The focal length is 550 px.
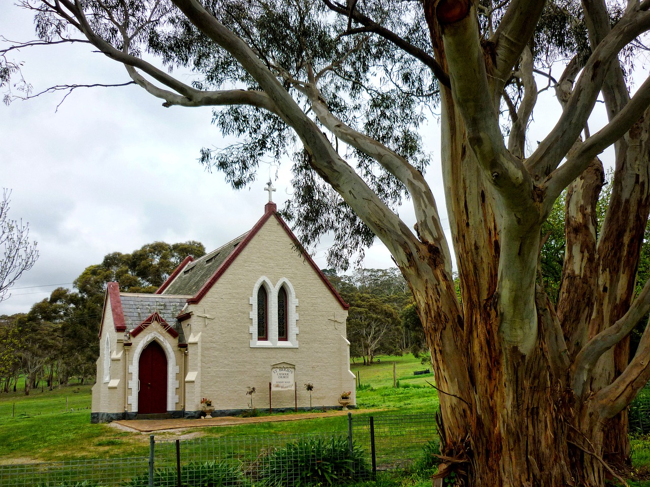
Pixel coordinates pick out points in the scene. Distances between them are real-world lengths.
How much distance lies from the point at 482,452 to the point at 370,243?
5504 millimetres

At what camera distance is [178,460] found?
7.12 metres

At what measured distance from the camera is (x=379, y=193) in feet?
35.4

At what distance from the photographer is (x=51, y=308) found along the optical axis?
4291 centimetres

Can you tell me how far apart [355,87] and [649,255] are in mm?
8018

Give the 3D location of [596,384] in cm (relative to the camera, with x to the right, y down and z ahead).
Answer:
(311, 162, 631)

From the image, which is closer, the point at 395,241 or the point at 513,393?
the point at 513,393

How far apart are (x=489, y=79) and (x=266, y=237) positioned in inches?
648

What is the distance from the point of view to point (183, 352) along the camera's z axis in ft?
64.7

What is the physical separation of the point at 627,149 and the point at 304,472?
20.1 feet

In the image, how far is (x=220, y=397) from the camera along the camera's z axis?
1916 centimetres

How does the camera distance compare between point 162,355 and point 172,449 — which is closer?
point 172,449

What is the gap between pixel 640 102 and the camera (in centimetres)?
439

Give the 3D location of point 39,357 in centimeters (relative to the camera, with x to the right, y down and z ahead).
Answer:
(-2418, 971, 4681)

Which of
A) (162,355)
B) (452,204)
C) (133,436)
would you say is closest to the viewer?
(452,204)

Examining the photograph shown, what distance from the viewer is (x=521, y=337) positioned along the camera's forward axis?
4.80 meters

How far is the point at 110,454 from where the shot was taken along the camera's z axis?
11656 millimetres

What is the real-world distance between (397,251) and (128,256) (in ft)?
129

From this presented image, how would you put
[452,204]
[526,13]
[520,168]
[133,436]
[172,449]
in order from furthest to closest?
[133,436] > [172,449] > [452,204] > [526,13] > [520,168]

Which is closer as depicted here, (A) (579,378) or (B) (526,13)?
(B) (526,13)

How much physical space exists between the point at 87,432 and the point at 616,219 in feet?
50.1

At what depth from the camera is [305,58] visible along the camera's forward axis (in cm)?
1070

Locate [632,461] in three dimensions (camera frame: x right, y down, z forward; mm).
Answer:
(4371, 3101, 7848)
